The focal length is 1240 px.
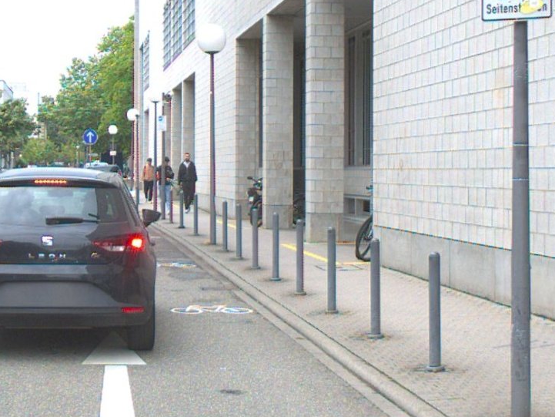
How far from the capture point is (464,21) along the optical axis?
47.4 ft

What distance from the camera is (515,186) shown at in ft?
42.3

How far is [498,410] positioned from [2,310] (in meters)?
3.81

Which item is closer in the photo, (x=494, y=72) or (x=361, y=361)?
(x=361, y=361)

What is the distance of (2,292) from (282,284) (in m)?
6.73

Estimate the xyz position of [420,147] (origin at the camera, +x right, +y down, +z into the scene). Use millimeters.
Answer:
(1848, -760, 16278)

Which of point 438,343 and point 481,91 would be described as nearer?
point 438,343

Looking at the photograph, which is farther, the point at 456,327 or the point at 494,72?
the point at 494,72

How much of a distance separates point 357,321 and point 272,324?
0.82 meters

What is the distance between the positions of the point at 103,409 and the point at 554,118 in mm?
5848

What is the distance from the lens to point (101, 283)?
9.45 meters

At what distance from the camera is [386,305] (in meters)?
13.2

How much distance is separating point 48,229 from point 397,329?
3.47m

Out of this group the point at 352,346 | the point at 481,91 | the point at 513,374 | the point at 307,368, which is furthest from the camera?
the point at 481,91

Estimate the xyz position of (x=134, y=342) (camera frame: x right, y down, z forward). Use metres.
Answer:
(-1.15, 1.02, 9.93)

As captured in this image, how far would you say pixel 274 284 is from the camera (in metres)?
15.7

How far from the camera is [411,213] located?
16745 mm

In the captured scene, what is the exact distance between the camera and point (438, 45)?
15.4 metres

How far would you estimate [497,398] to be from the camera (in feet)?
26.6

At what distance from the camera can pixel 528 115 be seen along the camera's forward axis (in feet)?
40.9

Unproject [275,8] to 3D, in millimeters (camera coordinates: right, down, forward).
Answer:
(-59, -4266, 27863)

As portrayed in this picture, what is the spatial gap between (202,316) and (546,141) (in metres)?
3.76

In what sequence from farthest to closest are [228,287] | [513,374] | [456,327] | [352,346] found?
[228,287] → [456,327] → [352,346] → [513,374]
